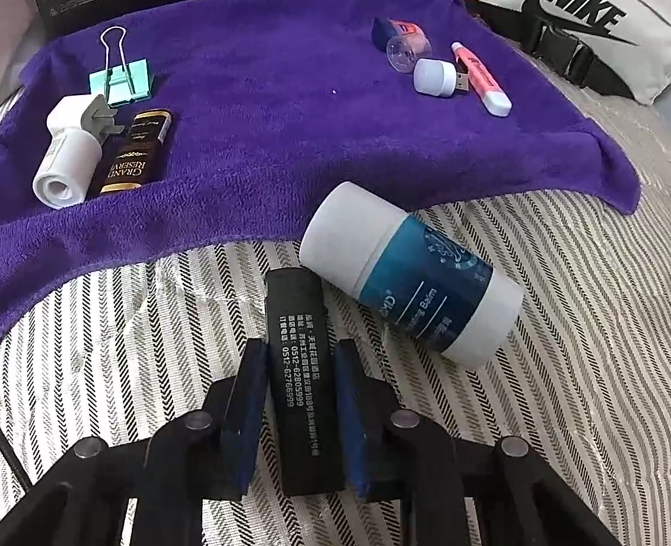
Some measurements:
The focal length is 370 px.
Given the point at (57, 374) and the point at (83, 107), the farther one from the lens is the point at (83, 107).
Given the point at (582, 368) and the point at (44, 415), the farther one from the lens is the point at (582, 368).
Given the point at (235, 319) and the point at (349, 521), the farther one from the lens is the point at (235, 319).
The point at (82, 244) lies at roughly 4.5 in from the camera.
